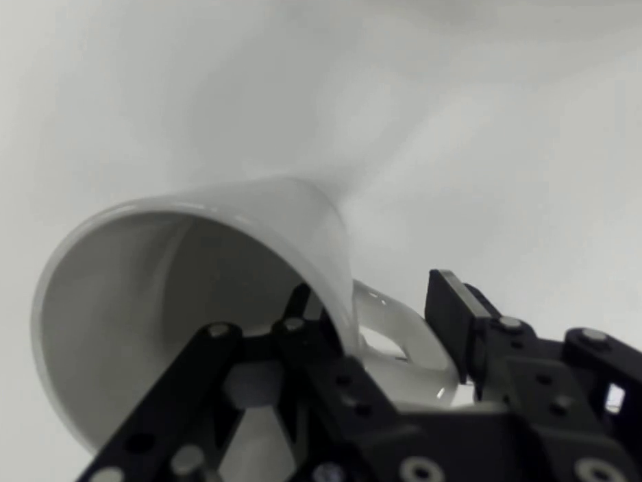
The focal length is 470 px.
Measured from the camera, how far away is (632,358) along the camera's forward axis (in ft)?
0.382

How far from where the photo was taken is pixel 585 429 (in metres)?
0.083

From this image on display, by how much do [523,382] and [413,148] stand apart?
12.8 cm

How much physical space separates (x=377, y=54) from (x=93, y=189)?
0.142 m

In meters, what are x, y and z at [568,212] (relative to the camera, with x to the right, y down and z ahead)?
(0.107, -0.012, 0.212)

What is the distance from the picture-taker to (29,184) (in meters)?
0.216

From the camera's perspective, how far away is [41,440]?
265mm

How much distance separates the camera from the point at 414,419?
0.088 m

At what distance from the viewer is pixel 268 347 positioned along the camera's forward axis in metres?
0.120

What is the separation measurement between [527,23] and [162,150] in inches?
6.27

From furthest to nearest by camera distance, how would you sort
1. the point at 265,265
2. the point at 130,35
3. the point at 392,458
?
the point at 265,265, the point at 130,35, the point at 392,458

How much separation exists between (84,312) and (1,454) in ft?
0.648

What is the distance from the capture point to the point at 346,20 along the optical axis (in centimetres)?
19.0

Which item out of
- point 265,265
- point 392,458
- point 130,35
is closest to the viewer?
point 392,458

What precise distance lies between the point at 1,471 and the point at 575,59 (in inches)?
14.64

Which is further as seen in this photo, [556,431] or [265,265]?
[265,265]

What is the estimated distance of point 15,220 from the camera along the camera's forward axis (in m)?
0.222

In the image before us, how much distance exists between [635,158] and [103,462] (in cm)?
22.1

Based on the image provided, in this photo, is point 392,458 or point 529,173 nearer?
point 392,458

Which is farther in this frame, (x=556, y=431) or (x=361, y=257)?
(x=361, y=257)

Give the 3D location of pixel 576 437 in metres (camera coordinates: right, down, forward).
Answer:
(0.042, 0.032, 0.080)

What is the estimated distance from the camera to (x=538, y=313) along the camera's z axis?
0.747ft

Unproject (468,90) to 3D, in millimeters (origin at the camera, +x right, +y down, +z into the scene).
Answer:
(60, -62, 197)
